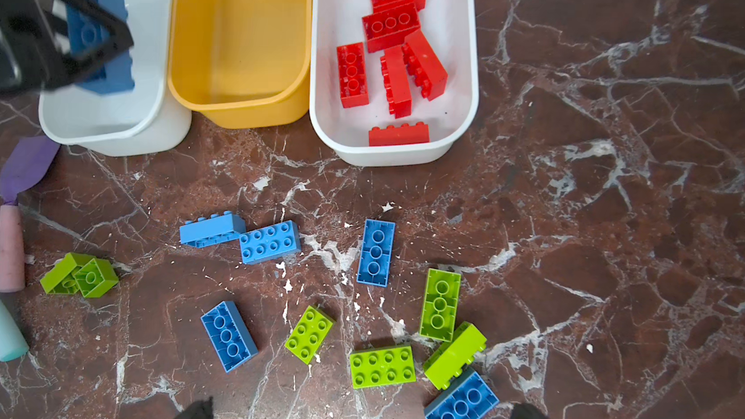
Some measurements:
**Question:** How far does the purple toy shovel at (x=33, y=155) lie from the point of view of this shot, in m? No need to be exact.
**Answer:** In camera coordinates, the purple toy shovel at (x=33, y=155) has a depth of 0.40 m.

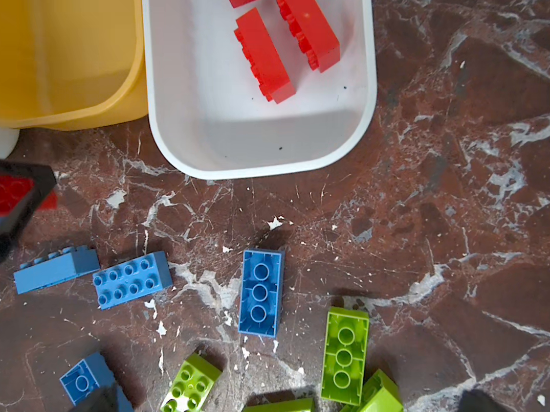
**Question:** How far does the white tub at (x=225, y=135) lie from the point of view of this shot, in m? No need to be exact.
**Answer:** In camera coordinates, the white tub at (x=225, y=135) has a depth of 0.31 m.

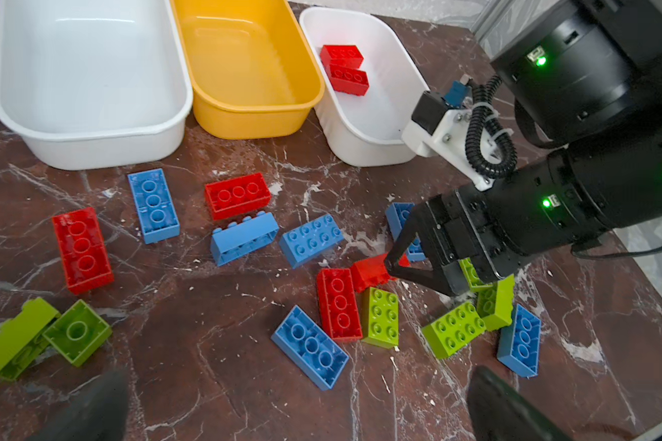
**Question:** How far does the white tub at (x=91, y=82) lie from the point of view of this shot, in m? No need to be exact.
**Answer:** In camera coordinates, the white tub at (x=91, y=82) has a depth of 0.40 m.

